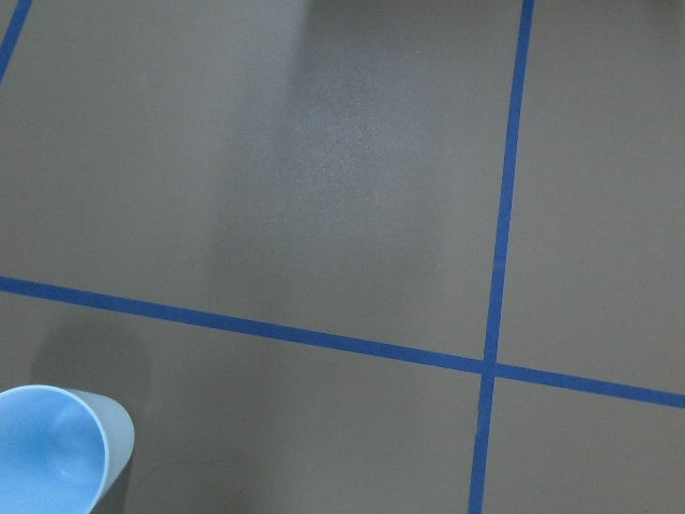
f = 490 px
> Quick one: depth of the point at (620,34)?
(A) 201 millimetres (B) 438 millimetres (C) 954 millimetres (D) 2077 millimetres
B
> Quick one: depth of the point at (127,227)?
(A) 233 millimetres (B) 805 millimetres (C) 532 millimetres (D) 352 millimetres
D
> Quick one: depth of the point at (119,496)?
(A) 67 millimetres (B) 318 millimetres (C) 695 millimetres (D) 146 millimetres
B
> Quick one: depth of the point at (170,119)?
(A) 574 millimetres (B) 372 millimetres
B
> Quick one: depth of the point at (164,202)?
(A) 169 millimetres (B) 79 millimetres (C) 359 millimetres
C
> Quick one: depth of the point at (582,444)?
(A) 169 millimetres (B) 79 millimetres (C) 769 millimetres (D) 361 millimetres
D
